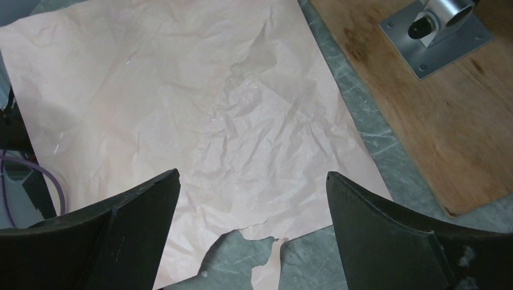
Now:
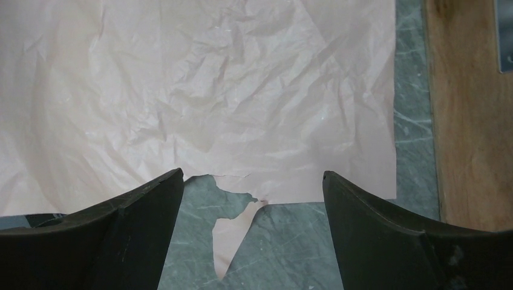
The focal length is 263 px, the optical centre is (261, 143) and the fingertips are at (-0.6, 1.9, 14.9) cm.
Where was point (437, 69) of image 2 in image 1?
[374, 93]
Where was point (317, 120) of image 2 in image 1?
[305, 159]
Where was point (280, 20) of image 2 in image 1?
[254, 100]
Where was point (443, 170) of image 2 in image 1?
[417, 163]
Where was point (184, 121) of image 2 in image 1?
[206, 192]
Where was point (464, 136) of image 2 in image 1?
[419, 132]
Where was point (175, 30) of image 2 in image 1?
[186, 131]
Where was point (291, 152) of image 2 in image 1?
[294, 190]
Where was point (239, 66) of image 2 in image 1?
[235, 140]
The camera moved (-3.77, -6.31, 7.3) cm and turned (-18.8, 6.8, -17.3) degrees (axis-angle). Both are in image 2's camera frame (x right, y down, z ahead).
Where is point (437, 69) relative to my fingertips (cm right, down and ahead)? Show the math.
Same point in image 1: (374, 93)
Lens distortion: small
Corrected for the turn = (374, 93) rotated by (18.8, -6.8, 17.3) degrees = (372, 36)
Parallax in x = 372 − 437 = -65 px
Pixels from centre = 372 − 261 = 111 px
Depth = (focal length × move right − pixels from centre × move ahead) / parallax = (263 × (-3.77) − 111 × 7.3) / (-65) = (-991.51 − 810.3) / (-65) = -1801.81 / (-65) = 27.7 cm
Right of the camera ≈ 18.7 cm
Down from the camera ≈ -8.0 cm
Offset = (right, down, depth) − fingertips = (18.7, -8.0, 27.7) − (-0.6, 1.9, 14.9) = (19.3, -9.9, 12.8) cm
Between the fingers? no
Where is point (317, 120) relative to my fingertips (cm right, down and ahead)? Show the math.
Same point in image 1: (305, 159)
Lens distortion: small
Corrected for the turn = (305, 159) rotated by (18.8, -6.8, 17.3) degrees = (281, 81)
Parallax in y = 81 − 120 = -39 px
Pixels from centre = 81 − 143 = -62 px
Depth = (focal length × move down − pixels from centre × move ahead) / parallax = (263 × (-6.31) − (-62) × 7.3) / (-39) = (-1659.53 − (-452.6)) / (-39) = -1206.93 / (-39) = 30.9 cm
Right of the camera = (x − centre x) × depth / focal length = (317 − 261) × 30.9 / 263 = 6.6 cm
Down from the camera = (y − centre y) × depth / focal length = (120 − 143) × 30.9 / 263 = -2.7 cm
Offset = (right, down, depth) − fingertips = (6.6, -2.7, 30.9) − (-0.6, 1.9, 14.9) = (7.2, -4.6, 16.0) cm
Between the fingers? no
